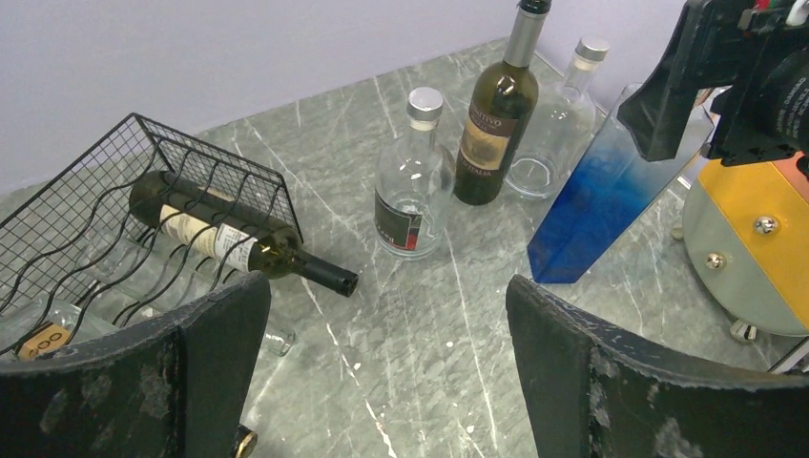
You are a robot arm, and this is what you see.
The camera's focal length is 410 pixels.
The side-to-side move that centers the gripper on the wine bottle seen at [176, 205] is 264 mm to the left.
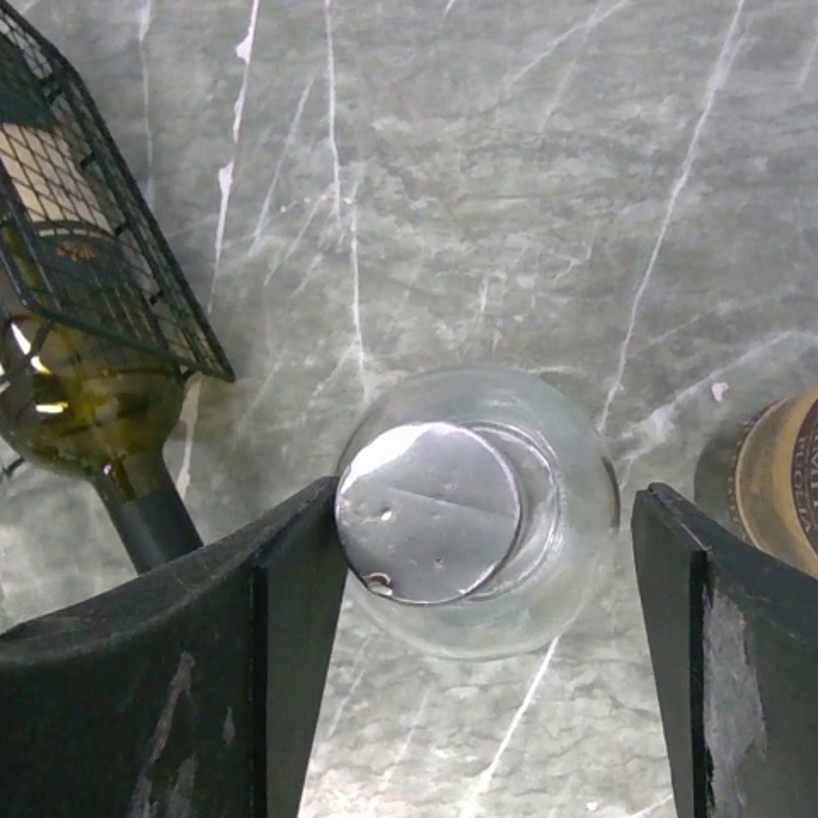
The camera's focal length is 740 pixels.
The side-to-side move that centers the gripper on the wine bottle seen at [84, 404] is 173 mm to the left.
